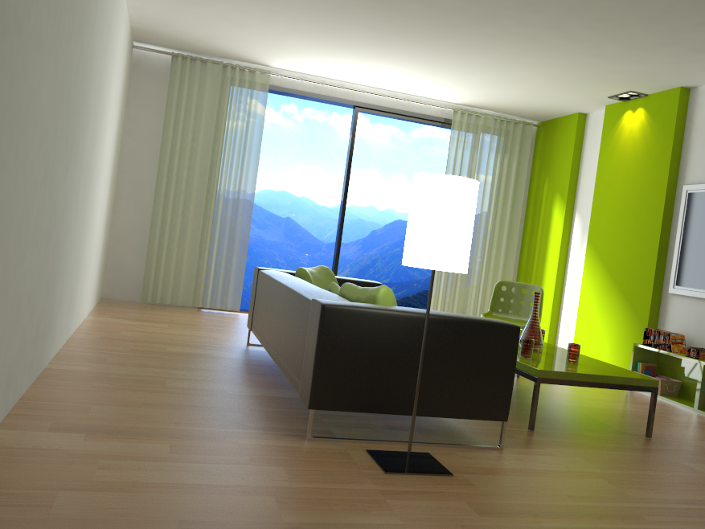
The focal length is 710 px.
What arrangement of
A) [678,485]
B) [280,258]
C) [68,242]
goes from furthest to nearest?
[280,258] > [68,242] > [678,485]

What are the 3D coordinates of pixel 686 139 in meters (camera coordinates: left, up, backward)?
(-2.91, 1.09, -6.10)

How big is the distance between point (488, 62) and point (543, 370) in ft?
10.6

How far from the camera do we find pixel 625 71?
5881mm

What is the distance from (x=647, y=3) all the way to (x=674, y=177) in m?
2.19

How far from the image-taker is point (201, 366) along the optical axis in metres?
4.61

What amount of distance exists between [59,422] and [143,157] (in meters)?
4.79

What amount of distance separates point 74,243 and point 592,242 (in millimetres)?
4888

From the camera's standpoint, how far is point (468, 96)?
24.9 ft

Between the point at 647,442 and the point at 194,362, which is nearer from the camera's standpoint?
the point at 647,442

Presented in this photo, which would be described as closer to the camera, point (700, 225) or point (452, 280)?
point (700, 225)

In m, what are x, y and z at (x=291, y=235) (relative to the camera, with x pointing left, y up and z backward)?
(1.20, 0.57, -14.12)

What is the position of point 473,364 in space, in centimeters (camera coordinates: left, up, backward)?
(-58, -48, -340)

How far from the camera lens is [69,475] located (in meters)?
2.47

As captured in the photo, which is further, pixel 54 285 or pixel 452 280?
pixel 452 280

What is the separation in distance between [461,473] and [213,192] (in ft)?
16.7

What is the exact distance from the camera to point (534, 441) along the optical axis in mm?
3746

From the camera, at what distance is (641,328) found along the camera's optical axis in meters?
6.23

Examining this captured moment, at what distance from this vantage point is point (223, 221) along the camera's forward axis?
755 centimetres

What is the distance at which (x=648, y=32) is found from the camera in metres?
4.89

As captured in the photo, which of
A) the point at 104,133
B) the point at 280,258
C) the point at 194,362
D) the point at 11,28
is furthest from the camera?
the point at 280,258

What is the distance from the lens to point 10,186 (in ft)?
8.42

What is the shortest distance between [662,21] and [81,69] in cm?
364
